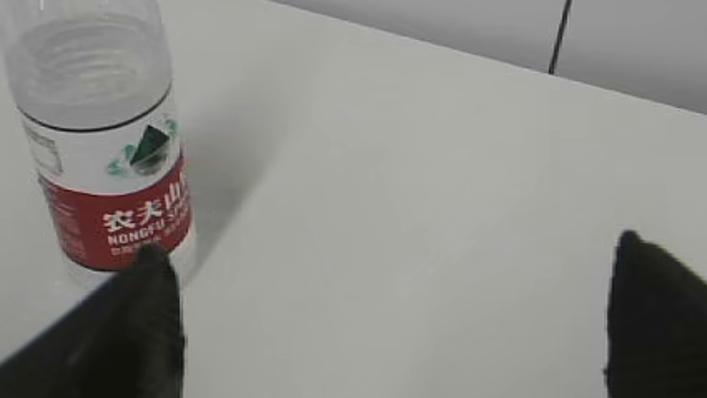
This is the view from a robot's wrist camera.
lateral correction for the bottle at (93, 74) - Left
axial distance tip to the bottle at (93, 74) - 20.3 centimeters
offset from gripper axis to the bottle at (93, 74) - Left 11.4 centimeters and down 4.0 centimeters
